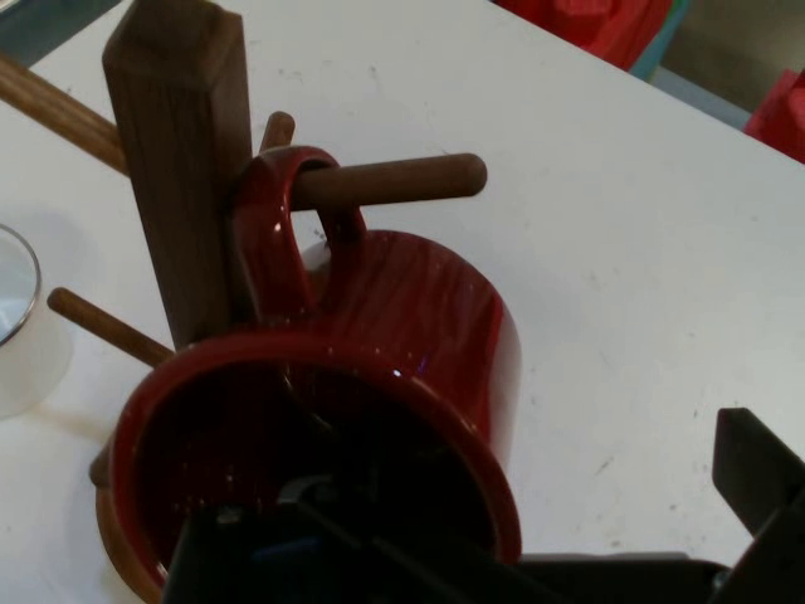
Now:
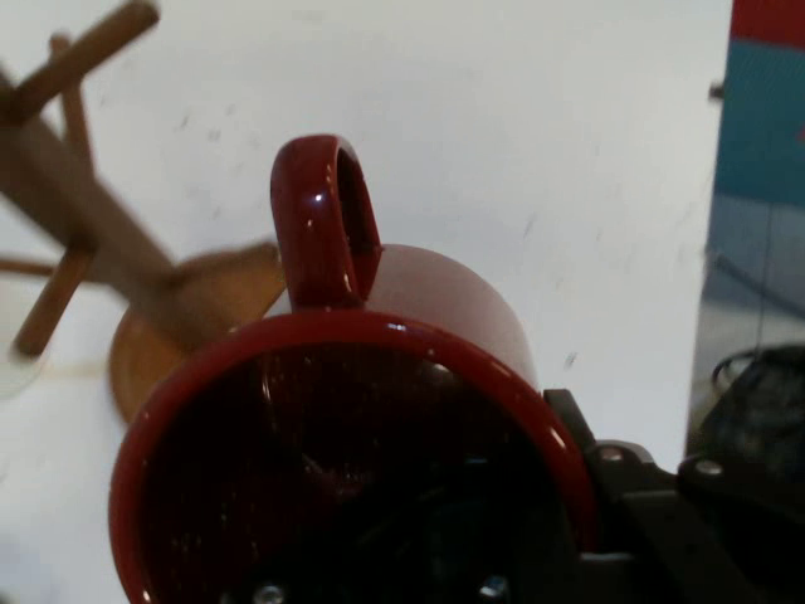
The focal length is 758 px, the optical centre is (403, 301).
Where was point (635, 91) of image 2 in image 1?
[748, 369]
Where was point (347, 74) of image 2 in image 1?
[468, 232]
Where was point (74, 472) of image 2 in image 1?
[21, 536]
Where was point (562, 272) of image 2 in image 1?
[624, 530]
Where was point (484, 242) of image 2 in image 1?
[552, 462]
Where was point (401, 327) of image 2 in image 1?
moved
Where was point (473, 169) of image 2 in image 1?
[563, 379]
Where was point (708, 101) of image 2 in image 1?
out of view
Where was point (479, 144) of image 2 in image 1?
[577, 356]
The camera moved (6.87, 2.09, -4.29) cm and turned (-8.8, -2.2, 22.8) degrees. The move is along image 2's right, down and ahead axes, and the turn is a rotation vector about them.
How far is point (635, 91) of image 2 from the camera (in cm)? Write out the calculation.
Same point in image 1: (748, 369)
Lens distortion: small
Corrected for the turn = (748, 369) rotated by (8.8, 2.2, -22.8) degrees = (764, 106)
Parallax in x = 764 - 635 = 129 px
Pixels from centre = 764 - 403 = 361 px
Depth = (focal length * move right - pixels from centre * move ahead) / parallax = (758 * 6.87 - 361 * (-4.29)) / 129 = (5207.46 - (-1548.69)) / 129 = 6756.15 / 129 = 52.4 cm
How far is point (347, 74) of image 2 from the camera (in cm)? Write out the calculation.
Same point in image 1: (468, 232)
Lens distortion: small
Corrected for the turn = (468, 232) rotated by (8.8, 2.2, -22.8) degrees = (443, 88)
Parallax in x = 443 - 347 = 96 px
Pixels from centre = 443 - 403 = 40 px
Depth = (focal length * move right - pixels from centre * move ahead) / parallax = (758 * 6.87 - 40 * (-4.29)) / 96 = (5207.46 - (-171.6)) / 96 = 5379.06 / 96 = 56.0 cm
